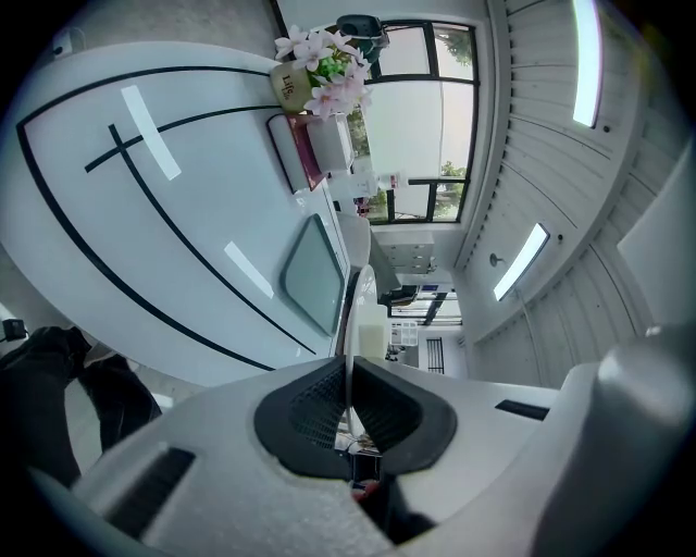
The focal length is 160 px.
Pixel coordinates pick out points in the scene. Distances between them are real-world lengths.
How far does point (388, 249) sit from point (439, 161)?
1.919m

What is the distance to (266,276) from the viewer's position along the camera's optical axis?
263 millimetres

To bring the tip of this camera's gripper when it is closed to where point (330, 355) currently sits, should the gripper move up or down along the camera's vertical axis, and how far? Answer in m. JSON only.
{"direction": "down", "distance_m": 0.226}

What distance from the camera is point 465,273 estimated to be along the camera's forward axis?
11.874 ft

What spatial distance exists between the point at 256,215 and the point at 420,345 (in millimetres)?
8143

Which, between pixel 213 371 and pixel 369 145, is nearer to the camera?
pixel 213 371

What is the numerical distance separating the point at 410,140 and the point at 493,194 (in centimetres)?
173.2

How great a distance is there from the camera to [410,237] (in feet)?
10.367

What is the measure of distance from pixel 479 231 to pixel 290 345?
3.955 meters

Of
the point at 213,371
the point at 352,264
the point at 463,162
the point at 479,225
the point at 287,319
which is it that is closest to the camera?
the point at 213,371

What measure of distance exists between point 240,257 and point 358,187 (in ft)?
8.432

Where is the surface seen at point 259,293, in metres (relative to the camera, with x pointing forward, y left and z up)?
(0.246, 0.143, -0.028)

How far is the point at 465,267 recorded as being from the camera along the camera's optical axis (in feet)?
11.886

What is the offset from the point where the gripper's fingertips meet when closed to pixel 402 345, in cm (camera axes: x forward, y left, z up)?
(612.3, -222.5, -280.2)

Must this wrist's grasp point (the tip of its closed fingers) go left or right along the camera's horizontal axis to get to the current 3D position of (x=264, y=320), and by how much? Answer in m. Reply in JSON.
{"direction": "left", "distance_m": 0.149}

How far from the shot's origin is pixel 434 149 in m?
2.200

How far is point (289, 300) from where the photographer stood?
1.075 feet

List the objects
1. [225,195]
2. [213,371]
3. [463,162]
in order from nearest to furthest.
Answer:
[213,371] < [225,195] < [463,162]

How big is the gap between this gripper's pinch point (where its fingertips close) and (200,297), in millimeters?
183

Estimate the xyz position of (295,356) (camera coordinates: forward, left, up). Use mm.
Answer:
(338, 119, -182)

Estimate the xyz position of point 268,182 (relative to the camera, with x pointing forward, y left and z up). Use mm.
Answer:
(253, 142, 166)

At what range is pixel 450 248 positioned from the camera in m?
3.497

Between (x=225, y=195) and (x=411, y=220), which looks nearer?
(x=225, y=195)

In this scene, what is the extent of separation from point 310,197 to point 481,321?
380.4cm

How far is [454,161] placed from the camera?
2273 millimetres

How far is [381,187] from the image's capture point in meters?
2.379

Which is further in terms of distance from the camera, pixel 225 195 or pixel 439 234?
pixel 439 234
